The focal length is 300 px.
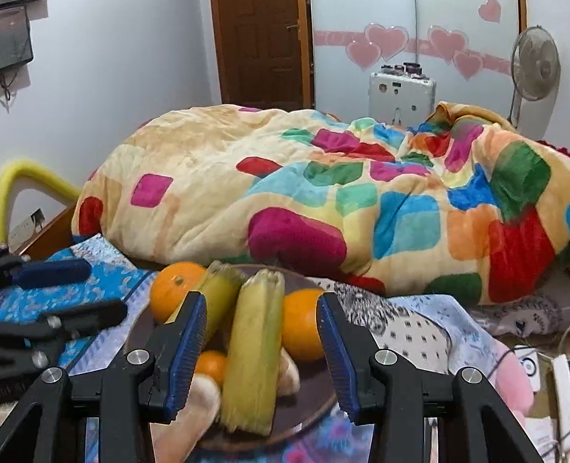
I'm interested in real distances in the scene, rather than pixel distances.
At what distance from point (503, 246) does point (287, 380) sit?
43.9 centimetres

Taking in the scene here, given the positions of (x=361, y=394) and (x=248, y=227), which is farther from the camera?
(x=248, y=227)

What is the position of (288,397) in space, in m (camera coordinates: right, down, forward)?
(0.005, 0.128, 0.206)

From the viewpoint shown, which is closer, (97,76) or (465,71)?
(97,76)

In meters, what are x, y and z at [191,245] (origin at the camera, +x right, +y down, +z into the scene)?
(-0.157, 0.024, 0.490)

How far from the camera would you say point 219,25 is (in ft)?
7.168

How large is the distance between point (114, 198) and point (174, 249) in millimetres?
274

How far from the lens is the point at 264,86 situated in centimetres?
246.1

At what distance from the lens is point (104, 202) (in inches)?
25.09

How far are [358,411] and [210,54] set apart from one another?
2.942 meters

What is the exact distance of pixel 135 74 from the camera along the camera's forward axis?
1559 mm

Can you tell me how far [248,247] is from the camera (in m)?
0.466

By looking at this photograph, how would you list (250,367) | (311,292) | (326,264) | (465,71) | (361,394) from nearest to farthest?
(361,394), (250,367), (311,292), (326,264), (465,71)

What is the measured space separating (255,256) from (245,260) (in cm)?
1.9

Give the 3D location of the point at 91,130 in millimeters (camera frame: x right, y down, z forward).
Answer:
(-1044, -558, 1316)

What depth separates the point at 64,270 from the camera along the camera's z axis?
15.6cm

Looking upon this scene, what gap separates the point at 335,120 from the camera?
1.066 metres

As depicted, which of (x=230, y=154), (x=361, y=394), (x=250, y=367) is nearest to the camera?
(x=361, y=394)

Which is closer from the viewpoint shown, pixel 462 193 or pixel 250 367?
pixel 250 367

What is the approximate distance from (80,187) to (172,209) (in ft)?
3.827

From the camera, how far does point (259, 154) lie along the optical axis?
68.8 cm

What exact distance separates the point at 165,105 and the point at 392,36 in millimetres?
1664

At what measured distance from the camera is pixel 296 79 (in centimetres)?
234.7
